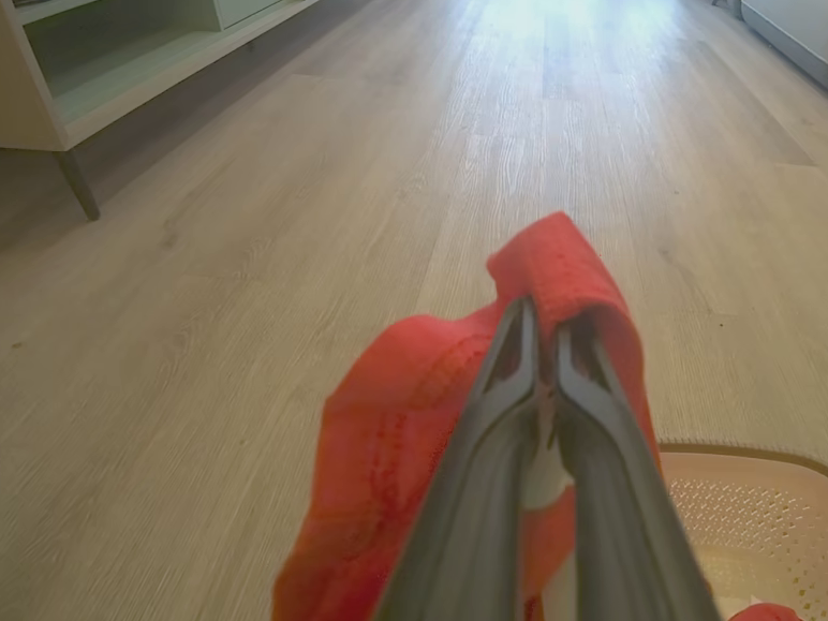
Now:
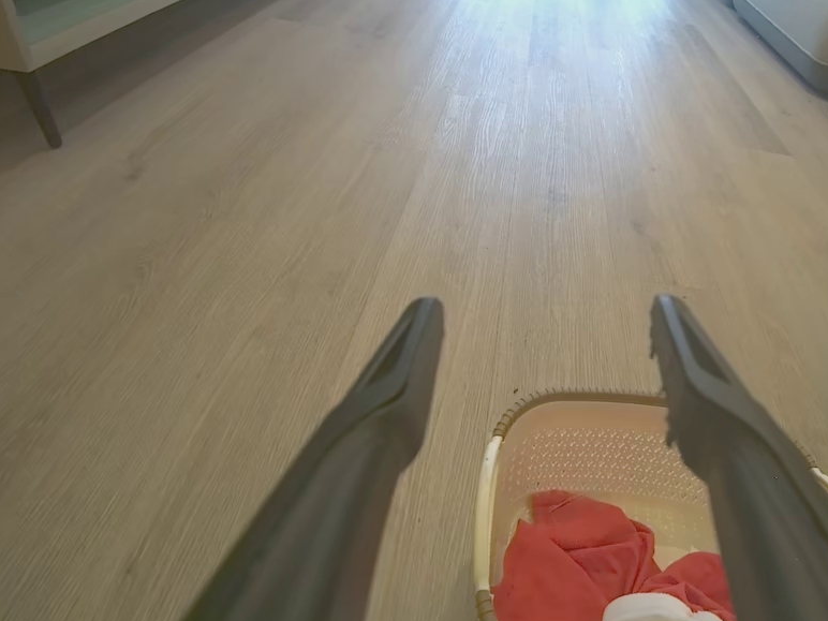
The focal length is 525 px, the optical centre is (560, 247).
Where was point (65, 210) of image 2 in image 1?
[107, 282]
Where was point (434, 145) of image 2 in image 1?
[457, 187]
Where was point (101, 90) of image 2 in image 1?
[135, 159]
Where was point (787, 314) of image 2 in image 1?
out of view
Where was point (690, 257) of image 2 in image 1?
[722, 282]
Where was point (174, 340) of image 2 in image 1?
[216, 407]
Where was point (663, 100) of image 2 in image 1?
[680, 120]
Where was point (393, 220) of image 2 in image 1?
[421, 267]
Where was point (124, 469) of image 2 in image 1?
[174, 543]
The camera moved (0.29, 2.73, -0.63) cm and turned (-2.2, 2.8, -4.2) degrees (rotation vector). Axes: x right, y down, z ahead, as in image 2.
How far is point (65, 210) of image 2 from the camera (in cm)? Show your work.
In image 1: (107, 282)
Lens distortion: too large to triangulate
Estimated depth: about 77.5 cm
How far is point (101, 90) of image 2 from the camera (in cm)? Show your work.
In image 1: (135, 159)
Lens distortion: too large to triangulate
Estimated depth: about 105.6 cm
